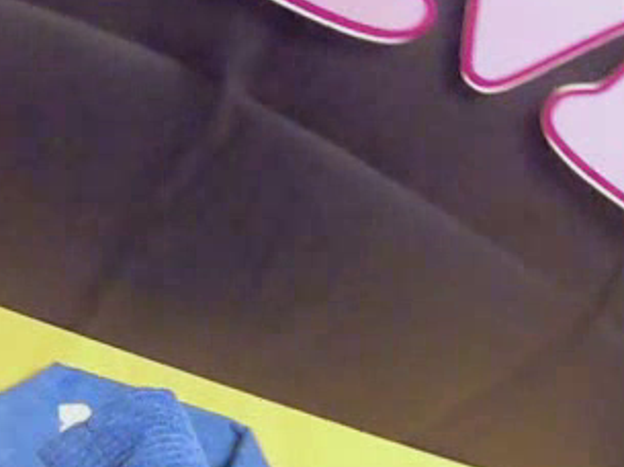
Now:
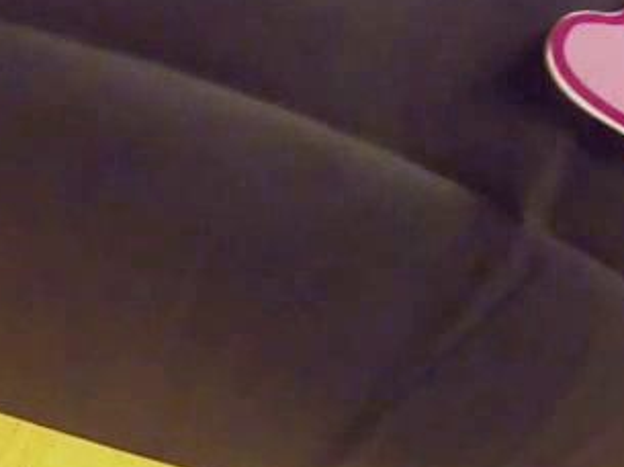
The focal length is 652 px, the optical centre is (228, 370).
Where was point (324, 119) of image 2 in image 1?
[58, 12]
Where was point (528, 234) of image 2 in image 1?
[230, 97]
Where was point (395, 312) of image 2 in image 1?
[127, 166]
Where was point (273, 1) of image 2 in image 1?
out of view
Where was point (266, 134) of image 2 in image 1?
[16, 24]
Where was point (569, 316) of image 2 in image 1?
[282, 174]
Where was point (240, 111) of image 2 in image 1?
out of view
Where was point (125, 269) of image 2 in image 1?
out of view
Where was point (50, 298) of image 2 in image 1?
out of view
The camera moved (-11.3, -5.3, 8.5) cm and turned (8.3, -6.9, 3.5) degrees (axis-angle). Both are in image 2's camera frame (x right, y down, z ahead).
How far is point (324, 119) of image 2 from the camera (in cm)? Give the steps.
In image 1: (58, 12)
Lens distortion: too large to triangulate
Depth by eye ≈ 27.2 cm
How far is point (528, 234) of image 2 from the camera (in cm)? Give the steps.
In image 1: (230, 97)
Lens distortion: too large to triangulate
Depth by eye ≈ 30.6 cm
